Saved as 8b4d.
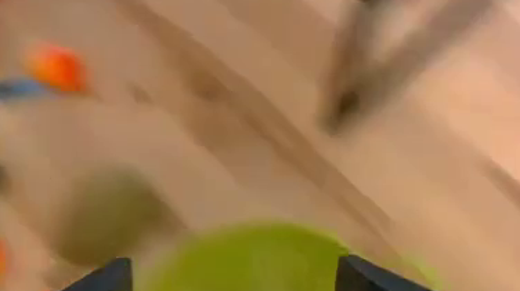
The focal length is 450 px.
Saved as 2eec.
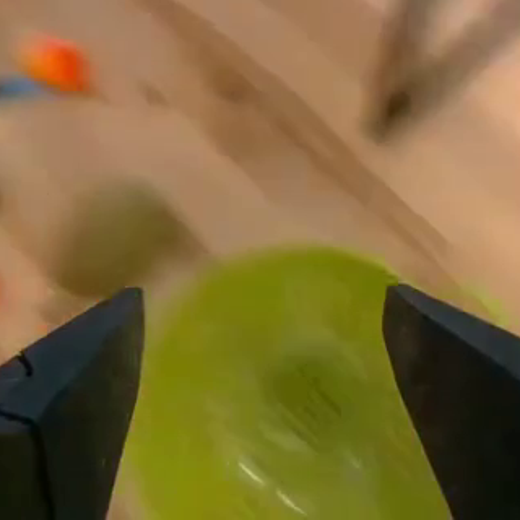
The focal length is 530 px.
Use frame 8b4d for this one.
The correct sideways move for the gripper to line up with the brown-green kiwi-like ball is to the left.
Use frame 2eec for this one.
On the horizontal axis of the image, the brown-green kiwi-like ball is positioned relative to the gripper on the left.
